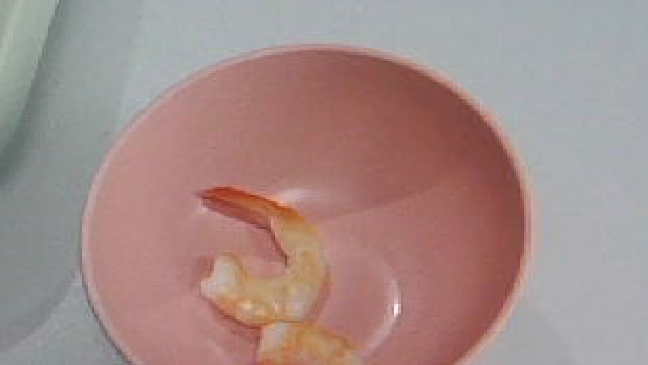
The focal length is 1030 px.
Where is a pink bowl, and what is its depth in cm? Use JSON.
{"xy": [405, 181], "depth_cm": 35.8}
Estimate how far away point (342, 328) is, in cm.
34.4
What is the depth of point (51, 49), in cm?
42.6
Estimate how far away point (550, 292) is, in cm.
36.1
